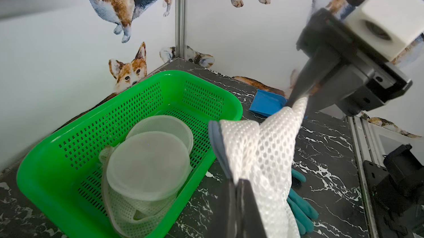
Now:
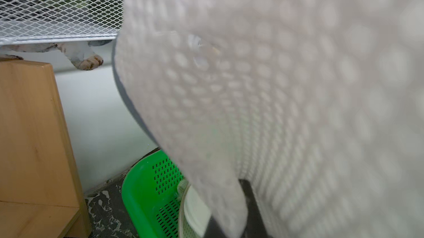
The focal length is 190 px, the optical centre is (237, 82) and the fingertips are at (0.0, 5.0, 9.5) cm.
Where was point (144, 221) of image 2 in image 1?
[54, 203]
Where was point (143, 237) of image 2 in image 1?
[54, 219]
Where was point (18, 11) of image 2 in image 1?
out of view
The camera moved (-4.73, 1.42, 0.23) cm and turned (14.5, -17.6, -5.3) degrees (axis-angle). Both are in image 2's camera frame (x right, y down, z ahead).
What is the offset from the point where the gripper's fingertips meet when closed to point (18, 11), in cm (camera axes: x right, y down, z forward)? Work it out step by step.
Match in image 1: out of view, so can't triangulate
Depth: about 19.0 cm
Right of the camera: about -21.9 cm
Down from the camera: about -6.7 cm
From the fingertips = (right, down, depth) - fingertips = (-21.9, -6.7, 19.0) - (0.0, 5.0, 9.5) = (-21.9, -11.7, 9.5) cm
Between the fingers? no
